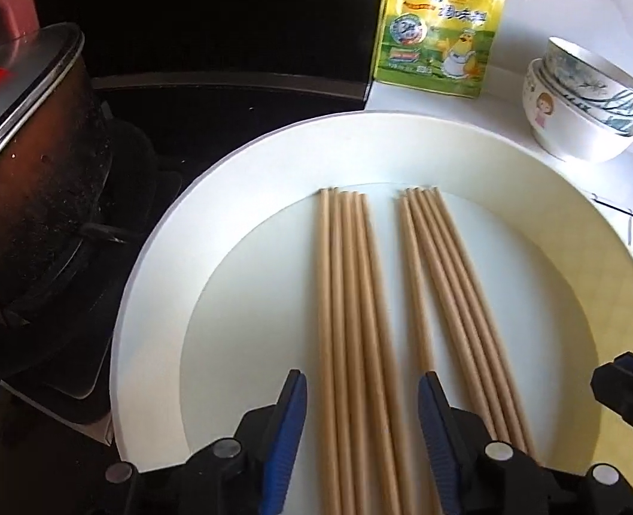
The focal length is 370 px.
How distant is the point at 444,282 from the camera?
8.32 inches

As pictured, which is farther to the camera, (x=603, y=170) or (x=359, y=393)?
(x=603, y=170)

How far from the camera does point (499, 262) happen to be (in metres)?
0.225

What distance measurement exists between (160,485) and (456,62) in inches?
16.87

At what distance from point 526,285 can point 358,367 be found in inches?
5.06

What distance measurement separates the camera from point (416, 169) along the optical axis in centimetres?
24.3

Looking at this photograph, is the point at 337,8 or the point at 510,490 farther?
the point at 337,8

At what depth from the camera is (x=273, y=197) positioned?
232 mm

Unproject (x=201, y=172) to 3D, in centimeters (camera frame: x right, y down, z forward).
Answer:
(-9.8, -7.2, 29.4)

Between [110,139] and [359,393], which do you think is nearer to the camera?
[359,393]

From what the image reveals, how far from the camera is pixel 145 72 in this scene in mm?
385

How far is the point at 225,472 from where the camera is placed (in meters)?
0.069

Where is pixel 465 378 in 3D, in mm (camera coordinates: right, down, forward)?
(82, 67, 184)

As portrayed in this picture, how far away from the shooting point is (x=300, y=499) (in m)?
0.152

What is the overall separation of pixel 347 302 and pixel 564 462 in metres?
0.165

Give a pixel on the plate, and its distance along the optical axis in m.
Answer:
[572, 199], 0.195 m

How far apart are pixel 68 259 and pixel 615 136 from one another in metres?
0.461

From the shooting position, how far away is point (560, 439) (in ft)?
0.530
